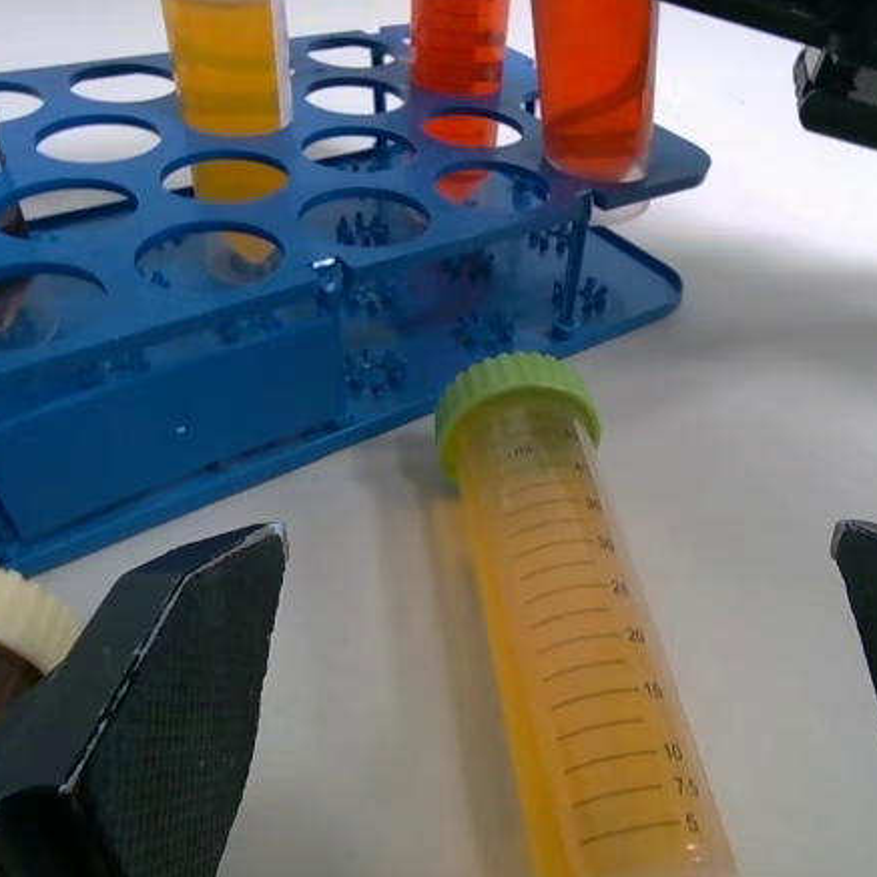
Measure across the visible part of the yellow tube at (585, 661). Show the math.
Physical span ≈ 2.8 cm
Edges: (498, 680), (659, 645)
Span in the image = sqrt((659 - 498)^2 + (680 - 645)^2) = 165 px
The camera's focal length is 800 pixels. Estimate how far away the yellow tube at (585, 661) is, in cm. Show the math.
Depth = focal length * physical span / span in the image = 800 * 2.8 / 165 = 13.6 cm
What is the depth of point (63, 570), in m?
0.160
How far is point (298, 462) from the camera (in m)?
0.185
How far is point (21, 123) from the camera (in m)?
0.193
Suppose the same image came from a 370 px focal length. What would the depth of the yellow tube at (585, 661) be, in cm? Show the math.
Depth = focal length * physical span / span in the image = 370 * 2.8 / 165 = 6.3 cm
